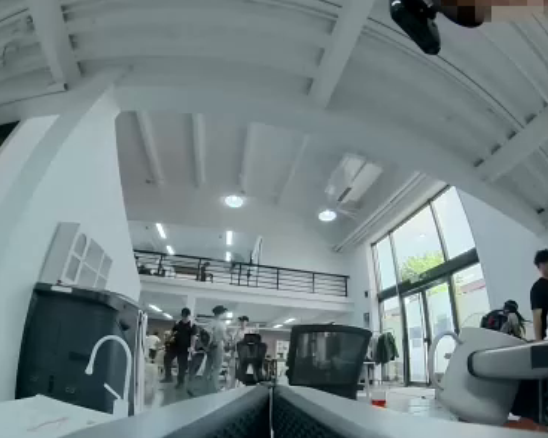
Say the depth of point (273, 87).
A. 5.7 feet B. 10.8 feet
A
What's the depth of point (320, 149) in this frame?
A. 93.5 feet B. 191.7 feet C. 45.5 feet D. 22.2 feet
D
From this vantage point, how far off is point (447, 313)?
A. 9.3 feet B. 22.4 feet C. 14.5 feet
C
Is point (227, 234) further back in the scene than point (390, 273)?
A. Yes B. No
A
In terms of depth, which comes first from the camera: point (362, 128) or point (176, 186)?
A. point (362, 128) B. point (176, 186)
A
